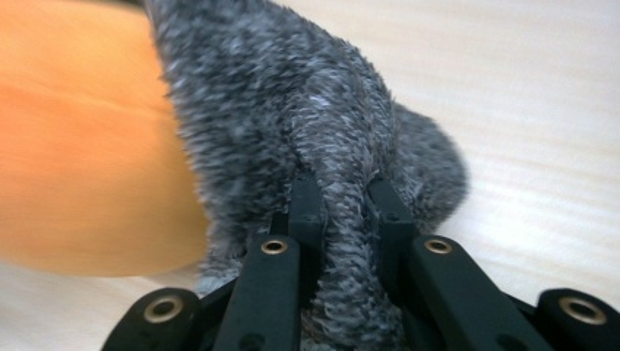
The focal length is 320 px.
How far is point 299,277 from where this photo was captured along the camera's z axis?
0.062 meters

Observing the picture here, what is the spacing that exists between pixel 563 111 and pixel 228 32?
0.209 metres

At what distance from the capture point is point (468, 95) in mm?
209

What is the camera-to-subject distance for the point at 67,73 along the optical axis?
106mm

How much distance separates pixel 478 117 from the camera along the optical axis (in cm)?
19.9

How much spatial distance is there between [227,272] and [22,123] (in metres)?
0.081

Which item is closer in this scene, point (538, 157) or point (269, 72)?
point (269, 72)

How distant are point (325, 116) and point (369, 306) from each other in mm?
54

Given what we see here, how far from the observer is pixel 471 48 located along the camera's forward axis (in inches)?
9.23

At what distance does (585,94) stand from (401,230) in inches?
8.32

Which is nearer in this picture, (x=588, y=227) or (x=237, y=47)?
(x=237, y=47)

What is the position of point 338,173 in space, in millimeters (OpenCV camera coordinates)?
(8, -1, 90)

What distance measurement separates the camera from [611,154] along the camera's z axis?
17.8 cm

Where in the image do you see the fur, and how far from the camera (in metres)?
[344, 176], 0.090 metres

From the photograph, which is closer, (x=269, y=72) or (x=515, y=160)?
(x=269, y=72)

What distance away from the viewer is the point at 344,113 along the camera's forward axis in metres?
0.098

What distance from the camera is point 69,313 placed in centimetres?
15.2

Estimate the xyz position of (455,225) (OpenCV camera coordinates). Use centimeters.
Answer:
(7.5, 2.6, 16.2)
